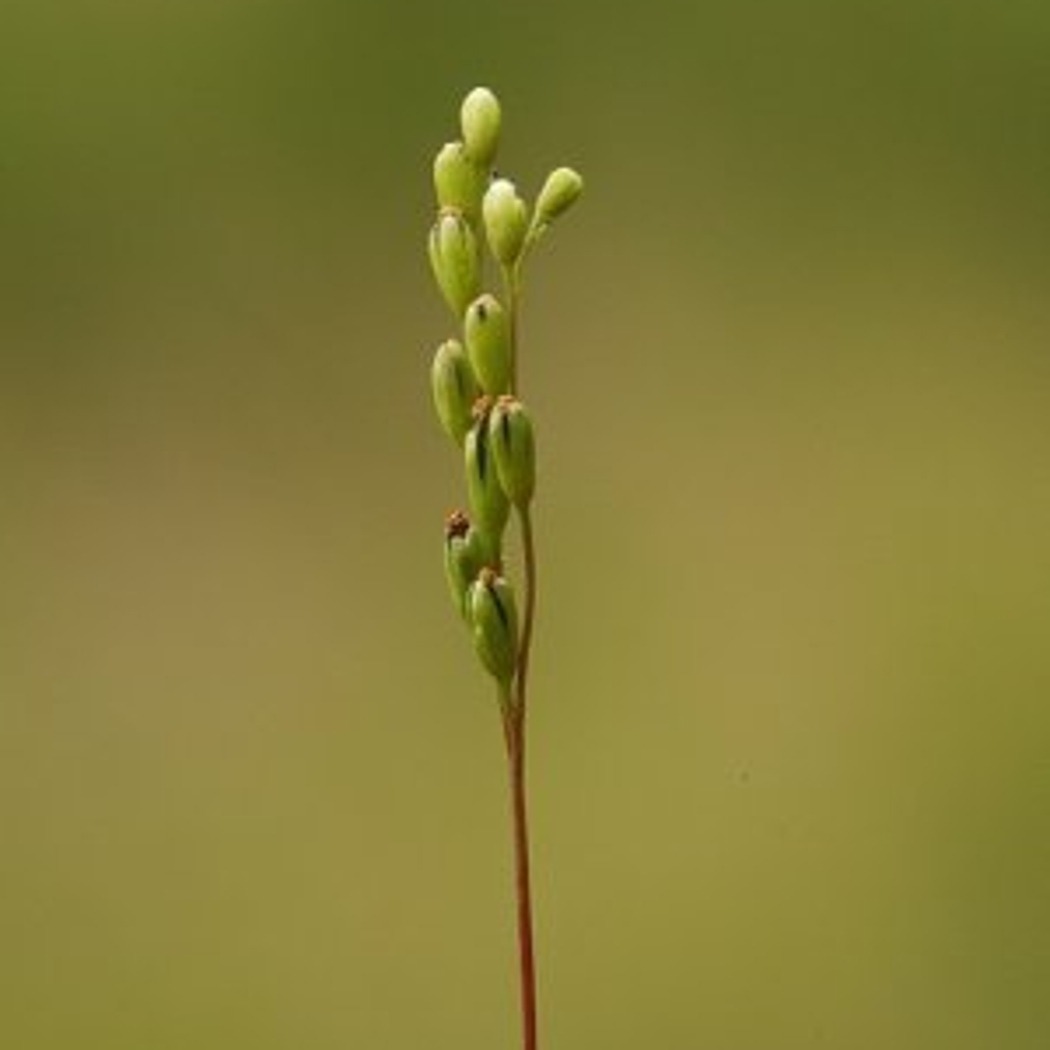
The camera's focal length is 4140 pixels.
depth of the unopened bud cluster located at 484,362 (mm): 231
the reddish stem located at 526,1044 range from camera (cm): 23.0
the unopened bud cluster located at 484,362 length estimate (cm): 3.4
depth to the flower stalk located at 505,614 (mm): 231
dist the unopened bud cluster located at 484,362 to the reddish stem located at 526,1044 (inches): 1.5
